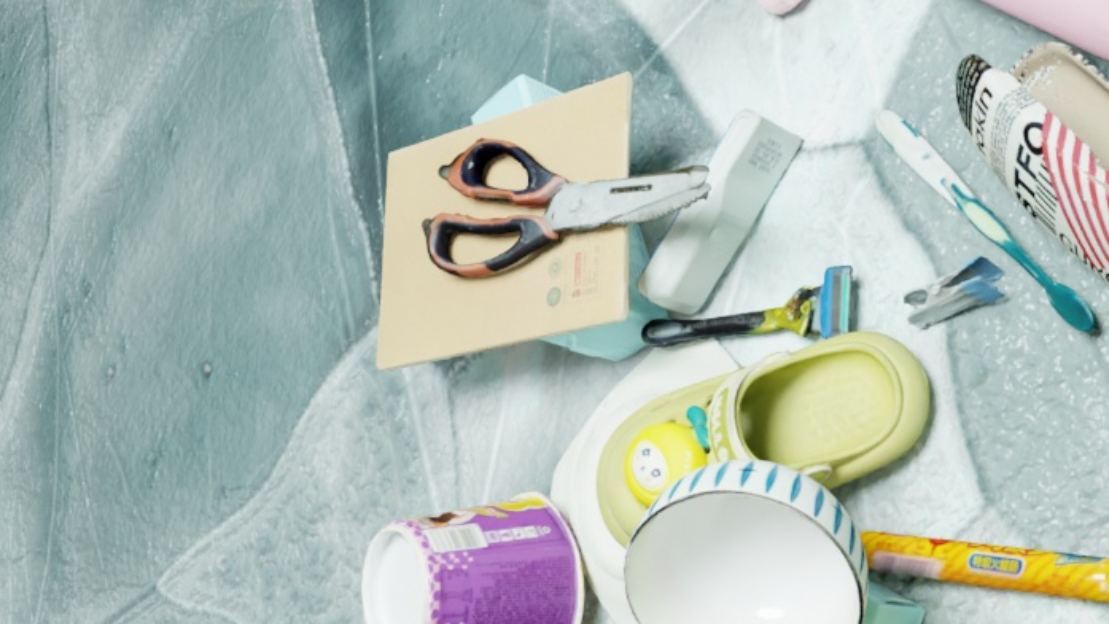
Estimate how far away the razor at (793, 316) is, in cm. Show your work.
Edges: (643, 342), (856, 288)
Real size across the view ≈ 12.6 cm
Apparent size = sqrt((856 - 643)^2 + (342 - 288)^2) = 220 px
Focal length ≈ 1460 px
Depth = focal length * real size / apparent size = 1460 * 12.6 / 220 = 83.6 cm
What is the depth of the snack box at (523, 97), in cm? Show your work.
Edges: (525, 74), (619, 360)
Real size across the view ≈ 18.7 cm
Apparent size = sqrt((619 - 525)^2 + (360 - 74)^2) = 301 px
Depth = focal length * real size / apparent size = 1460 * 18.7 / 301 = 90.7 cm
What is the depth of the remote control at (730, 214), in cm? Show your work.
Edges: (775, 123), (663, 309)
Real size across the view ≈ 12.6 cm
Apparent size = sqrt((775 - 663)^2 + (309 - 123)^2) = 217 px
Depth = focal length * real size / apparent size = 1460 * 12.6 / 217 = 84.8 cm
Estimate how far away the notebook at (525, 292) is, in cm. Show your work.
Edges: (628, 74), (379, 367)
Real size across the view ≈ 23.1 cm
Apparent size = sqrt((628 - 379)^2 + (367 - 74)^2) = 385 px
Depth = focal length * real size / apparent size = 1460 * 23.1 / 385 = 87.6 cm
